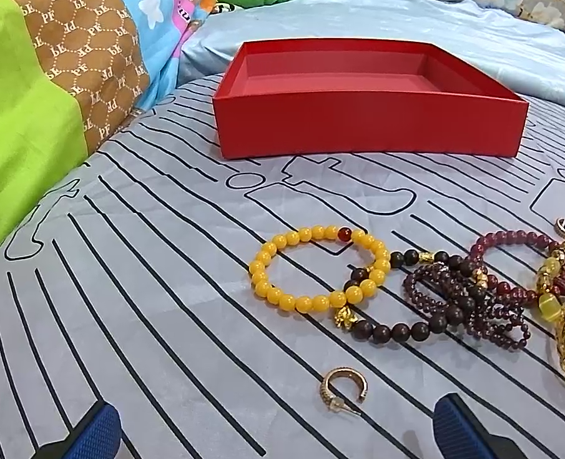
Query: How far back from the lens is the spot at column 178, row 30?
Result: 520 millimetres
Query: Depth-wise, which is further back, the spot at column 50, row 7 or the spot at column 274, row 47?
Result: the spot at column 274, row 47
Query: Estimate the camera's range to the spot at column 210, row 27.
Result: 630 millimetres
Query: Please estimate how far the spot at column 210, row 27 lies from the spot at column 115, row 132.
Result: 366 millimetres
Query: The spot at column 115, row 132 vs the spot at column 311, row 431, which is nearer the lens?
Result: the spot at column 311, row 431
Query: I want to know how far the spot at column 200, row 224 is from the camera.
Result: 220 millimetres
